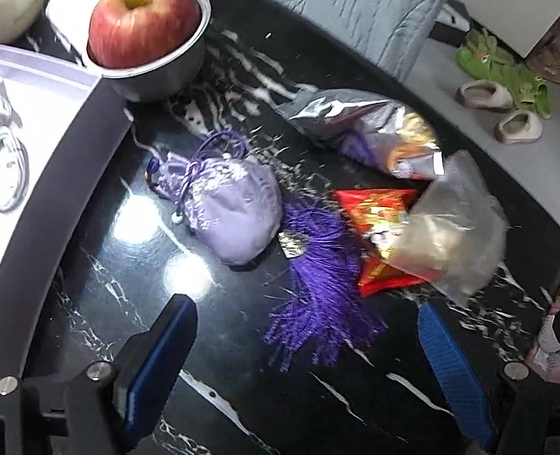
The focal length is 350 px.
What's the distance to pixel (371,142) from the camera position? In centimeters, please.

21.6 centimeters

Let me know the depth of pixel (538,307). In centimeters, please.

21.6 centimeters

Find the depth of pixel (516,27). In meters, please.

1.069 meters

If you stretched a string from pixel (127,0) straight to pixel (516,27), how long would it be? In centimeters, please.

158.9 centimeters

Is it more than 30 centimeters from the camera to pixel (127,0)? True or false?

false

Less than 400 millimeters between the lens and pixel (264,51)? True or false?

true

